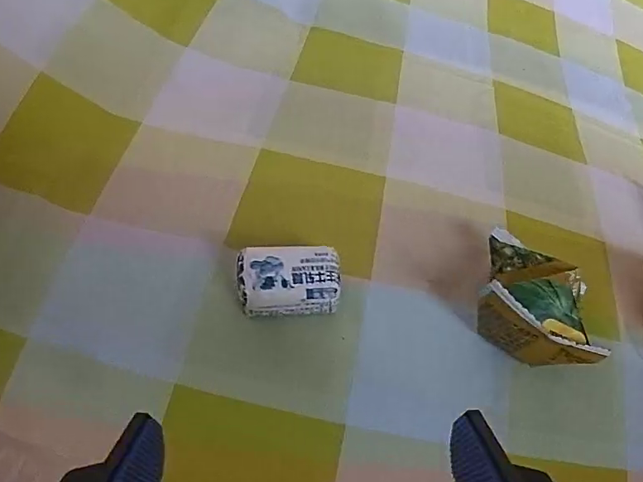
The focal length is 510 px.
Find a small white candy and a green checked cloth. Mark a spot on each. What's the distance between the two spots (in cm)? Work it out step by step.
Small white candy: at (276, 278), depth ≈ 16.7 cm
Green checked cloth: at (130, 24), depth ≈ 22.0 cm
Offset in the image plane ≈ 15.3 cm
Depth offset = 22.0 − 16.7 = 5.3 cm
Distance = √(offset in the image plane² + depth offset²) = √(15.3² + 5.3²) = 16.2 cm
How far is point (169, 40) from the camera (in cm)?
23.4
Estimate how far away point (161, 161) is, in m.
0.21
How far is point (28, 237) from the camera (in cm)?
17.6
